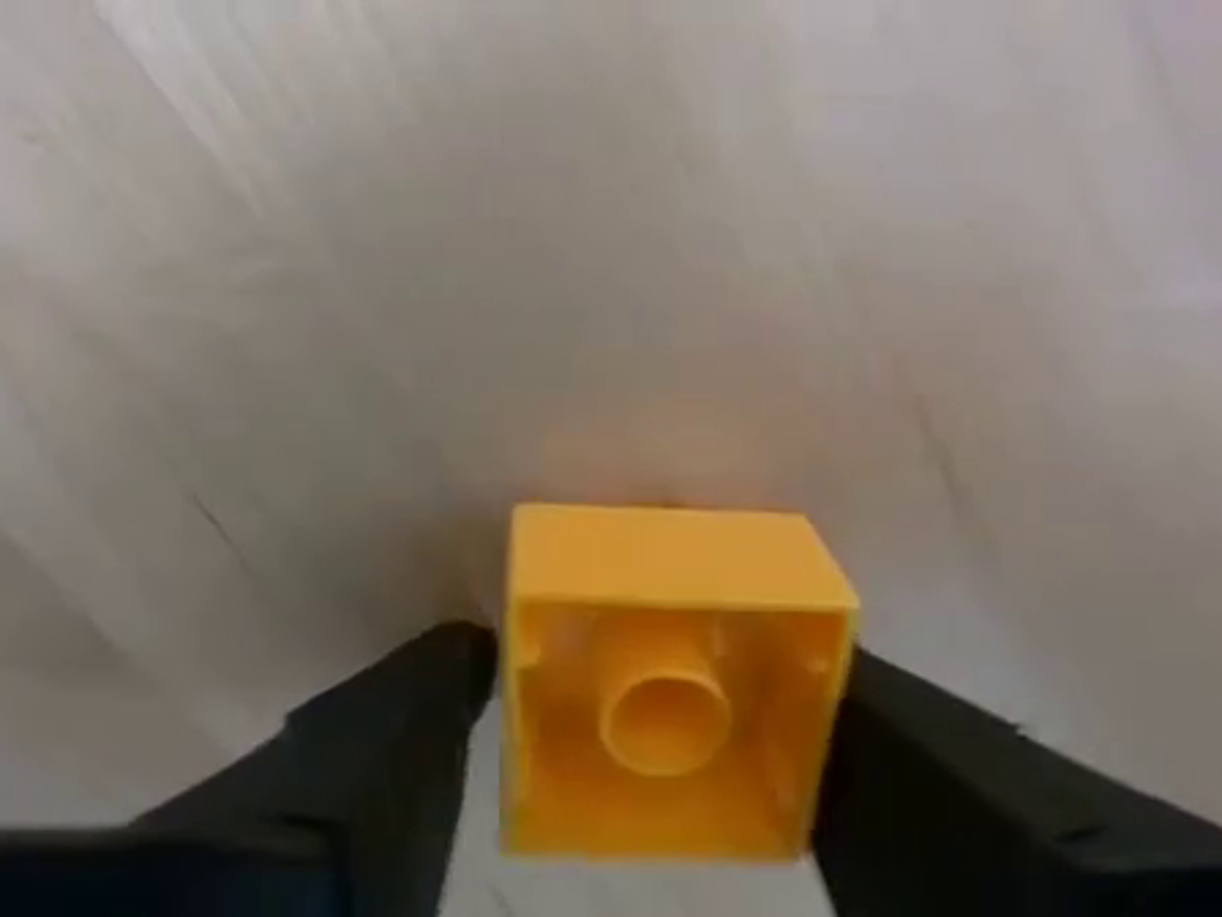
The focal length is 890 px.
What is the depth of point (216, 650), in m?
0.10
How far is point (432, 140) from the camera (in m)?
0.08
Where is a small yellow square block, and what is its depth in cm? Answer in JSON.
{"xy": [680, 631], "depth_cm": 7.9}
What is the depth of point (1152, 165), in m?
0.08
